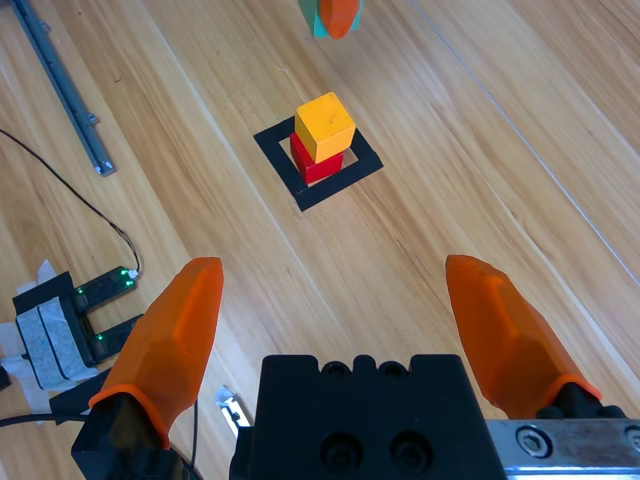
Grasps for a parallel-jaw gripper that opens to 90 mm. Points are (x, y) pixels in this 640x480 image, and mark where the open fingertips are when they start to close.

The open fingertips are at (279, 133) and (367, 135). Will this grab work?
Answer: Yes

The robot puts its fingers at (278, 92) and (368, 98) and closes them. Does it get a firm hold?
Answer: No

